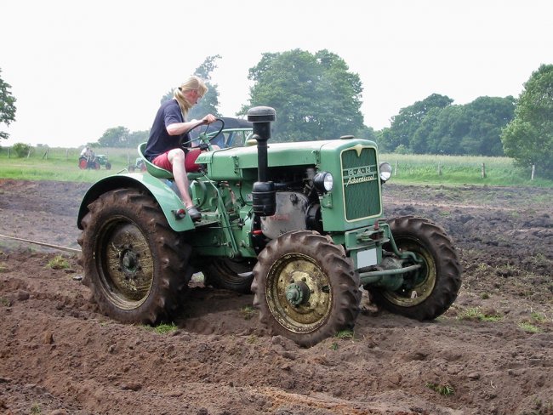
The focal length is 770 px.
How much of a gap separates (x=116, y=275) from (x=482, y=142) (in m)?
47.1

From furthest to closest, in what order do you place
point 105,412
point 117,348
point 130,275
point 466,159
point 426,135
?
point 426,135, point 466,159, point 130,275, point 117,348, point 105,412

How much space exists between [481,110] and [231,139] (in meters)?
46.7

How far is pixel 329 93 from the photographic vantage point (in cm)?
3828

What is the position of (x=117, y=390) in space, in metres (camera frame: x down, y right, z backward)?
(1.19, -1.03, -5.00)

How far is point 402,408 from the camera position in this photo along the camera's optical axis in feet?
15.0

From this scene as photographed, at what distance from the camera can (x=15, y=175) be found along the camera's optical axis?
29.0 meters

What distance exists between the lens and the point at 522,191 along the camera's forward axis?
23.9m

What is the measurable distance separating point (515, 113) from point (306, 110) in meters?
9.40

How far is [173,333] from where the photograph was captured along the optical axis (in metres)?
6.63

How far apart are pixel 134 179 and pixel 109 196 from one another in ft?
1.10

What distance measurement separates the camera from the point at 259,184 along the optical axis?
6676 millimetres

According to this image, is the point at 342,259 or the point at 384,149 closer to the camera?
the point at 342,259

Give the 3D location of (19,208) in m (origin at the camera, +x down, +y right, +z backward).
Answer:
(0.03, -5.85, -17.53)

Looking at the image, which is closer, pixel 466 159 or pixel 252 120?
pixel 252 120

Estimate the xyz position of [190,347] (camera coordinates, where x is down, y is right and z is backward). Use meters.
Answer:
(1.06, -0.65, -5.81)

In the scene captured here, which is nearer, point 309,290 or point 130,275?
point 309,290

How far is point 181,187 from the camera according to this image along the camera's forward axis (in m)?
7.29

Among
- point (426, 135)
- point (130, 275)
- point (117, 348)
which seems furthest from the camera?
point (426, 135)

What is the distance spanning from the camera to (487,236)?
44.9 ft

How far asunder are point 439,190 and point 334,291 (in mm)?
19113

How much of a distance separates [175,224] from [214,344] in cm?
150

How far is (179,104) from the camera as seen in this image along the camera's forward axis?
7.57 meters
